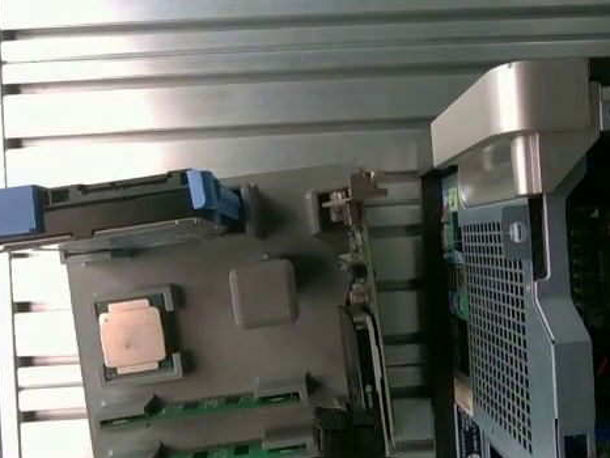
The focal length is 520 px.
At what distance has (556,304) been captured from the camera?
8.74 inches

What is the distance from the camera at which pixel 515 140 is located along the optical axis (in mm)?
222

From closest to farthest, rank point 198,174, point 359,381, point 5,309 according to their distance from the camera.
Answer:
point 198,174
point 359,381
point 5,309

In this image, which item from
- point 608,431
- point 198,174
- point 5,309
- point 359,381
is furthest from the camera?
point 5,309

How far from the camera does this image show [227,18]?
0.387 metres

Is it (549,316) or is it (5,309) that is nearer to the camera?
(549,316)

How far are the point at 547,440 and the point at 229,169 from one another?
267 millimetres

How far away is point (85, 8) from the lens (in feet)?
1.271

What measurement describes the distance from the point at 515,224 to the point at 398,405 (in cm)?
20.3

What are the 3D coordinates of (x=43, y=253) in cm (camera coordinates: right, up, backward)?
(-19.0, -1.8, -38.0)

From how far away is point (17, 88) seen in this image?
38.7 centimetres

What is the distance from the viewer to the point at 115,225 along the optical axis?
0.735 feet

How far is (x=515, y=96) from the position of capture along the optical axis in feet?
0.705

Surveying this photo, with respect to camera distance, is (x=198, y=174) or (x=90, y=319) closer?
(x=198, y=174)

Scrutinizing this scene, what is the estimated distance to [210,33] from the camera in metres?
0.387

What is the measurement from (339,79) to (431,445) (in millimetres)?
281

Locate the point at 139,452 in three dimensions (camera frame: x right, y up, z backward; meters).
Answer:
(-0.116, -0.157, -0.362)

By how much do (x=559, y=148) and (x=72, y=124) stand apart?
329 millimetres

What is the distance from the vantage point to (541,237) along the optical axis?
0.749 ft

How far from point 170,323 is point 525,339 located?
0.239 m

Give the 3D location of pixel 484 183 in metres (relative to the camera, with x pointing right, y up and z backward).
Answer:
(0.102, 0.025, -0.288)

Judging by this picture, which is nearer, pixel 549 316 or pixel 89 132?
pixel 549 316
